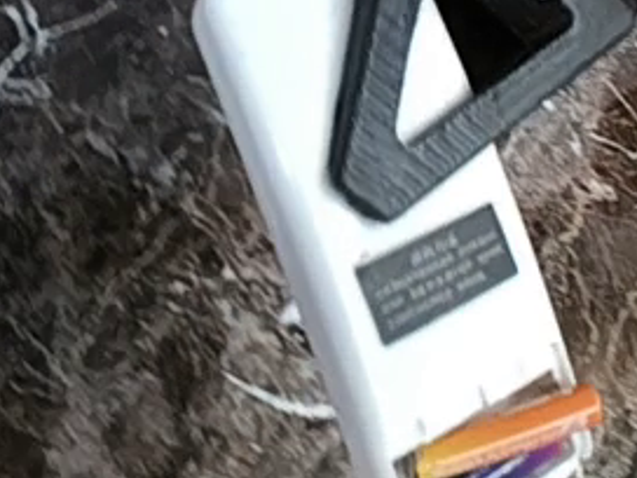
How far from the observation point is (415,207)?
0.163m

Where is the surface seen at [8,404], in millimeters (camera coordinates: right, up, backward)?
(-112, -63, -278)

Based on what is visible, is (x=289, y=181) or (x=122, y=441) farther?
(x=122, y=441)

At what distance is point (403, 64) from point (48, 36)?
0.805 ft

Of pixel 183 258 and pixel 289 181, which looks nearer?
pixel 289 181

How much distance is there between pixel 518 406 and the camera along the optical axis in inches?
6.65

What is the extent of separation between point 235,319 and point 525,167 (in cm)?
16.6

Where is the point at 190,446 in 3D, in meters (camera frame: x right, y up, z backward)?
(-0.045, -0.078, -0.292)

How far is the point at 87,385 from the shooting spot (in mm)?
290

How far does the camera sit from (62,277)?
0.304 m

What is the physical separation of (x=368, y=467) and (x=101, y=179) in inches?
8.17

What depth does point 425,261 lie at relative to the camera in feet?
0.535

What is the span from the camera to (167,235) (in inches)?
12.74

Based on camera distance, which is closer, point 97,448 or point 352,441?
point 352,441

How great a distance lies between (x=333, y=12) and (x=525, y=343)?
8.1 centimetres

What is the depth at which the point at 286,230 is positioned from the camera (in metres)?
0.156

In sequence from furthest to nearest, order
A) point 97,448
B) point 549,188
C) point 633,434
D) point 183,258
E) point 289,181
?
1. point 549,188
2. point 633,434
3. point 183,258
4. point 97,448
5. point 289,181

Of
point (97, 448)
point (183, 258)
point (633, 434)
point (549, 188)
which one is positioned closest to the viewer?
point (97, 448)

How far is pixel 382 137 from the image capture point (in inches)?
6.13

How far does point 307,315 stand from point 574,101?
306mm

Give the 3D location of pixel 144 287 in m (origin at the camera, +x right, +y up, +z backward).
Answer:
(-0.068, -0.019, -0.312)

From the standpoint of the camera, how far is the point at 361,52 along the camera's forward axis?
0.156 m

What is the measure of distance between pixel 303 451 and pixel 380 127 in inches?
7.08
